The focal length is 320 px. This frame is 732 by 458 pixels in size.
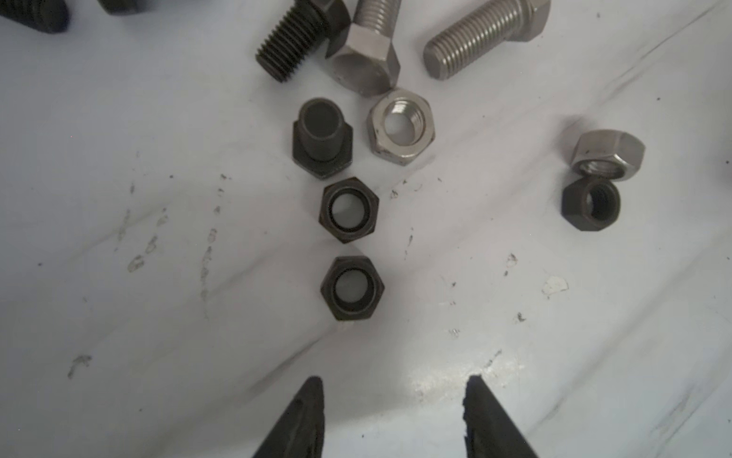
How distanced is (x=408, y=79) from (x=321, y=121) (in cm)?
5.6

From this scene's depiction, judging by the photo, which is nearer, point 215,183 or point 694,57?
point 215,183

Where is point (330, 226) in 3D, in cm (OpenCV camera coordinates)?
(-1.2, -0.1, 11.3)

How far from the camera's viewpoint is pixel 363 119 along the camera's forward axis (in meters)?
0.13

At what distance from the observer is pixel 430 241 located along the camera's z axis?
13.1cm

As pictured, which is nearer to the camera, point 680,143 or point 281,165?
point 281,165

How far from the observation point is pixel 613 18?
5.54 inches

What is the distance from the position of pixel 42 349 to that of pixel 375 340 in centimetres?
10.9

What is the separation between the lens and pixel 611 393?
14.2 centimetres

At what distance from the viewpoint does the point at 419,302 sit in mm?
131

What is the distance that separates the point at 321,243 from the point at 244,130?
0.157 feet

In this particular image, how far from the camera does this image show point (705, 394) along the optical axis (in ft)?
0.49

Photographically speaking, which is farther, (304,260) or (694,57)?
(694,57)

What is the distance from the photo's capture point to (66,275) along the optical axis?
11.6 cm

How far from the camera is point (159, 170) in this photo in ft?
0.39

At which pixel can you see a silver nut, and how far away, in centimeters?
(401, 128), 12.9 centimeters

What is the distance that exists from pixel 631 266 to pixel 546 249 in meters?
0.05

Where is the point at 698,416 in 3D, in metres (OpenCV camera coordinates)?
(0.167, 0.088, 0.149)
